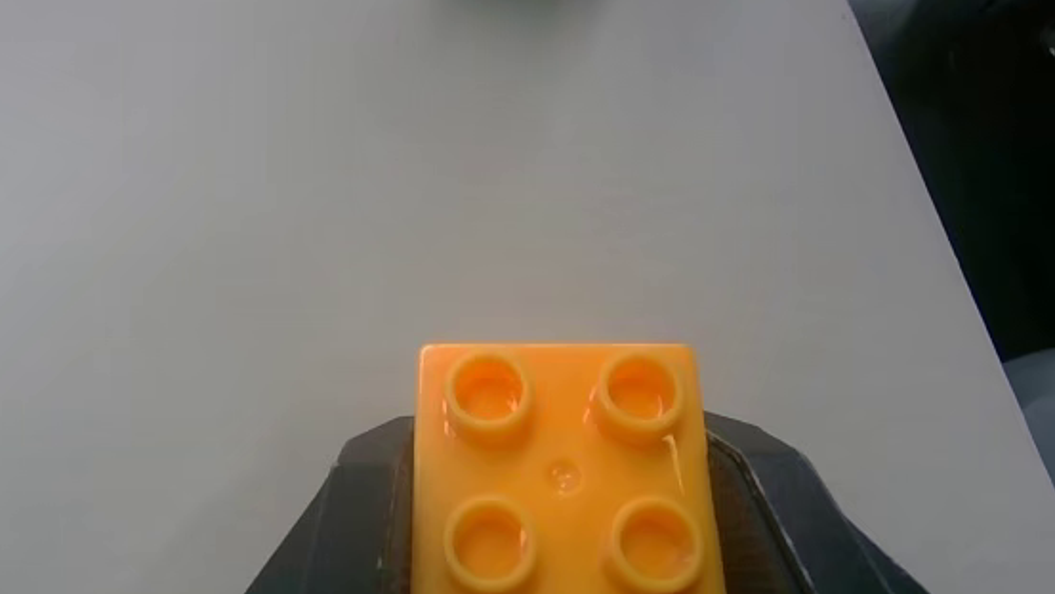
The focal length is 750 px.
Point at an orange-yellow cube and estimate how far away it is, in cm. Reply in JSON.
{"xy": [563, 510], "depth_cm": 8.2}
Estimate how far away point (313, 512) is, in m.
0.074
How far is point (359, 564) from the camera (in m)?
0.066
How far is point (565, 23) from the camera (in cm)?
15.1
